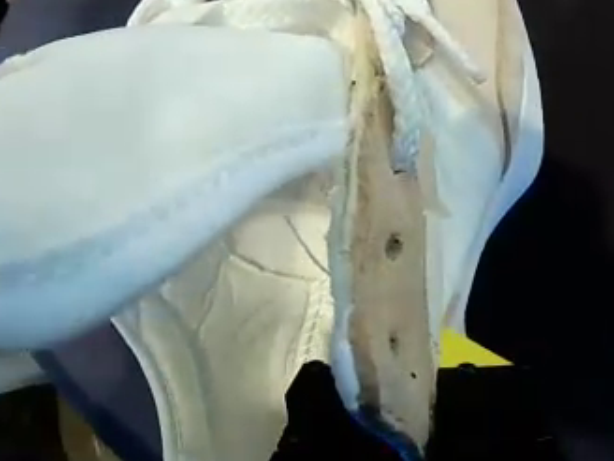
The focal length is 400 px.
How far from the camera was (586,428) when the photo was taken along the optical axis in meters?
0.164

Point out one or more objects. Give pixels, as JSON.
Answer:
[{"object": "shoe", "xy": [433, 38]}, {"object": "tongue", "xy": [98, 190]}]

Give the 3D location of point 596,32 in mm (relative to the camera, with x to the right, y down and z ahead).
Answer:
(146, -103, 145)

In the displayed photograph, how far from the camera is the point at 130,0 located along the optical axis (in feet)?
0.969

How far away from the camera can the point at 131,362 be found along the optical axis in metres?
0.311

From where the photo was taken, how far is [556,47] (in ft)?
0.514

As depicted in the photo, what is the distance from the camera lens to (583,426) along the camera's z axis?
6.51 inches

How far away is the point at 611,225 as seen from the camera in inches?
6.05

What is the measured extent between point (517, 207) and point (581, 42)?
0.097m

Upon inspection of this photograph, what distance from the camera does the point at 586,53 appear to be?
14.9 cm

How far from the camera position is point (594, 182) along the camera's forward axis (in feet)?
0.512

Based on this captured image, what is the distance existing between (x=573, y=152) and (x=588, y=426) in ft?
0.524

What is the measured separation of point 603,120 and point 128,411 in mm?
438

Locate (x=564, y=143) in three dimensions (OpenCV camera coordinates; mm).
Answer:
(126, -42, 161)
